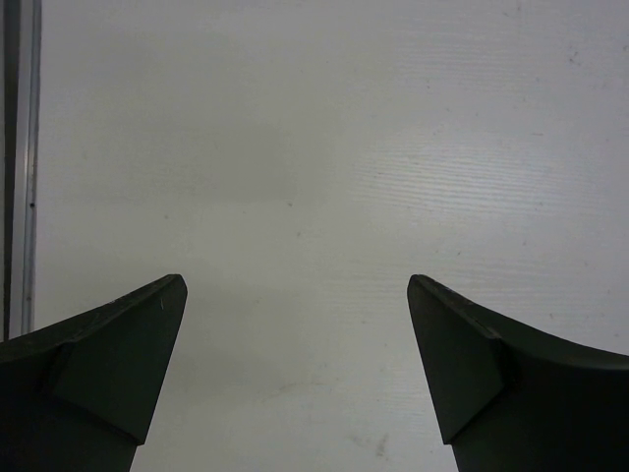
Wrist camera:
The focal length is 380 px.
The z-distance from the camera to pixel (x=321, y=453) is 311 millimeters.
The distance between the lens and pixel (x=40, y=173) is 296 millimeters.
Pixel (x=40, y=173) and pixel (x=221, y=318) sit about 181 millimeters from each other.
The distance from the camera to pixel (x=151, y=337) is 121 millimeters.
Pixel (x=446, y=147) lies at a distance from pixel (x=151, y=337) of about 267 millimeters.
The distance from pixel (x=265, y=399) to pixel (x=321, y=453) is 64 millimeters.
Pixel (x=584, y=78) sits 307 millimeters from the camera.
